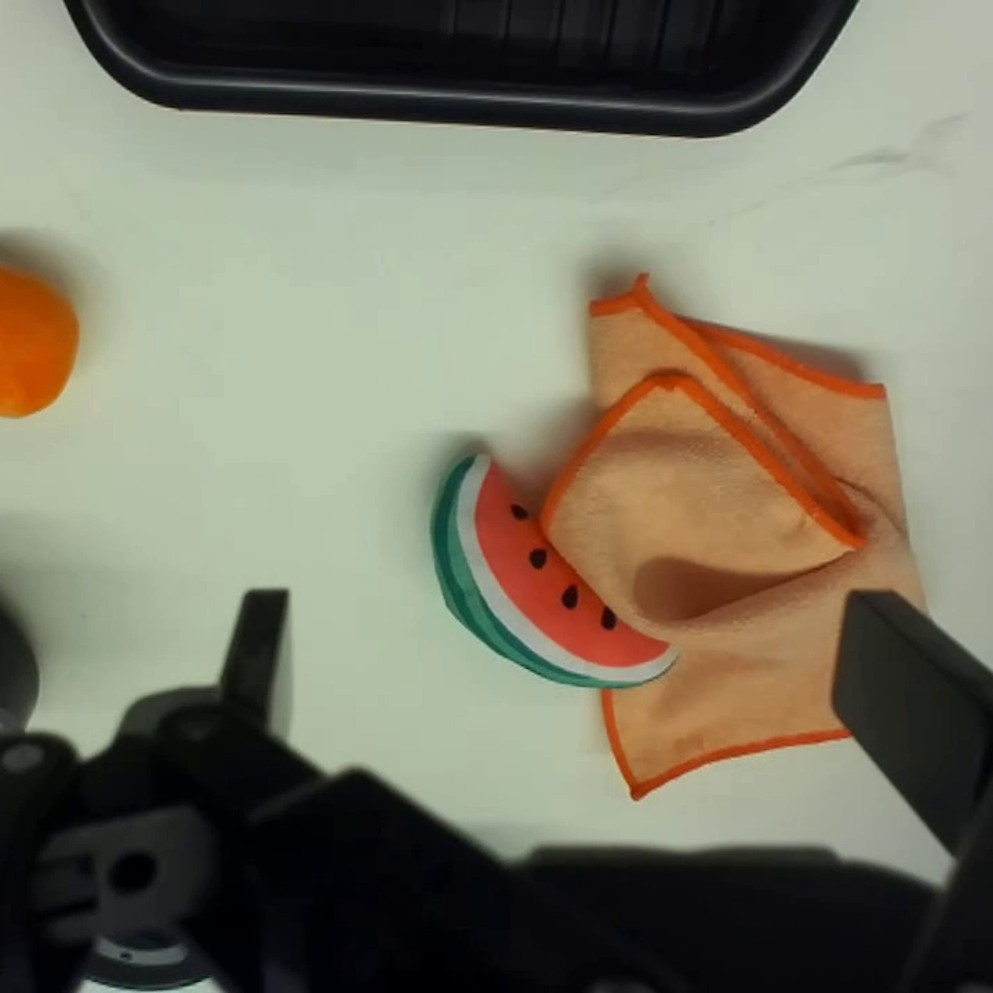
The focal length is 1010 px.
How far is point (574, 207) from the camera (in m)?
0.374
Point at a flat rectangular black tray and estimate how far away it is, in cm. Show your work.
Pixel: (440, 47)
Edges: (104, 68), (815, 68)
Span in the image = 815 − 104 = 711 px
Physical span ≈ 22.6 cm
Depth = focal length × physical span / span in the image = 1010 × 22.6 / 711 = 32.1 cm
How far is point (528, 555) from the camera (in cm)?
41.3
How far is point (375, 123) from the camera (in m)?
0.358
